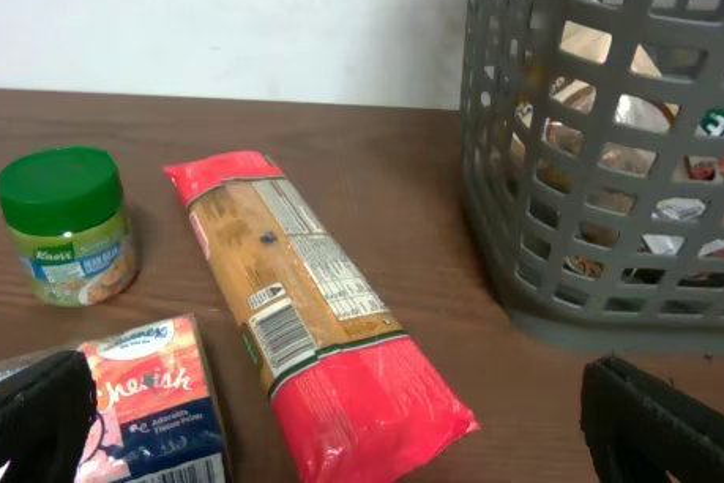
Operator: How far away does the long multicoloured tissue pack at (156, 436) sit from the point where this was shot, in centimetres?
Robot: 20.1 centimetres
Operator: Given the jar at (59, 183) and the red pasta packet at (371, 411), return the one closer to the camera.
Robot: the red pasta packet
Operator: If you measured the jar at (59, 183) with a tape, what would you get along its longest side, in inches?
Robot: 3.8 inches
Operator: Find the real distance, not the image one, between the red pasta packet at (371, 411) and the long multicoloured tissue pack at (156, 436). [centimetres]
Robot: 9.5 centimetres
